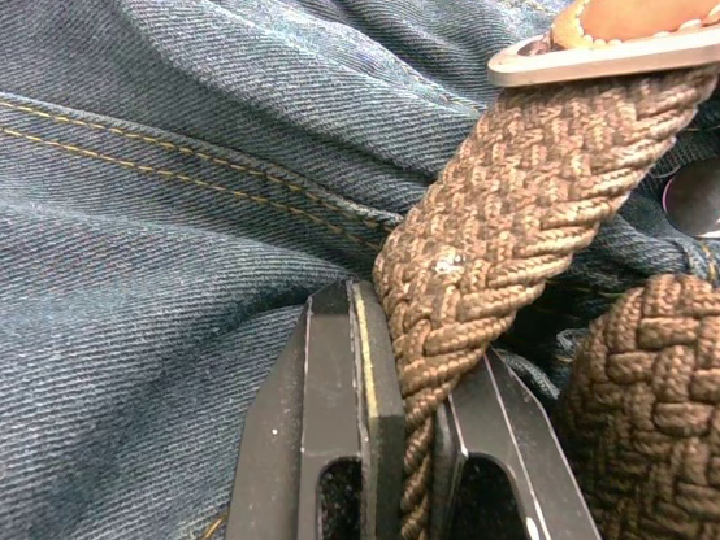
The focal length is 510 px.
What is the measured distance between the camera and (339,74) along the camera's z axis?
0.304ft

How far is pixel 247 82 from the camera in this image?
0.091 meters

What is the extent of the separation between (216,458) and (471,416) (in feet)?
0.135

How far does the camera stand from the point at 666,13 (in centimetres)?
6.3

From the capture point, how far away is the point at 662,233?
90 millimetres

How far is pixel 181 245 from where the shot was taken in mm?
93

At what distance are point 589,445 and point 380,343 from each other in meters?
0.033

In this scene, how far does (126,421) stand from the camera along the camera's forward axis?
2.90 inches

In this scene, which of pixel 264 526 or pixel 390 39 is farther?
pixel 390 39

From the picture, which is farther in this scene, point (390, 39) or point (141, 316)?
point (390, 39)

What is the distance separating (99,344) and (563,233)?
64mm

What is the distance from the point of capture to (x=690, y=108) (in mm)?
61

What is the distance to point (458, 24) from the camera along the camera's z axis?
0.406 feet

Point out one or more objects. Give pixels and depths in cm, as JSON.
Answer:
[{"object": "braided belt", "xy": [504, 221], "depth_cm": 6.5}]

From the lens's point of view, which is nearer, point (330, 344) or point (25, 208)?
point (330, 344)

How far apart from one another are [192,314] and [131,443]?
2.1cm

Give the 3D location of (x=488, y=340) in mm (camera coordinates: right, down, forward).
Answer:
(16, 9, 63)

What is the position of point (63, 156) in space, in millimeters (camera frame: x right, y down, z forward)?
(-59, -22, 101)
